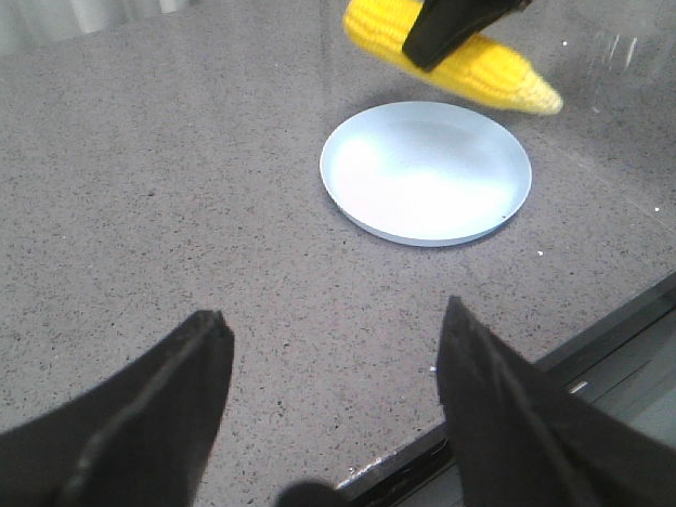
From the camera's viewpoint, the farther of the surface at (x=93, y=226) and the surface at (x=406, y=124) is the surface at (x=406, y=124).
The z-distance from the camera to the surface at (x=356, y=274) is 16.1 inches.
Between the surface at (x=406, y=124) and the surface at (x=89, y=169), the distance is 12.0 inches.
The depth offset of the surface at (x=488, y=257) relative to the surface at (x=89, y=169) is -3.2 inches.
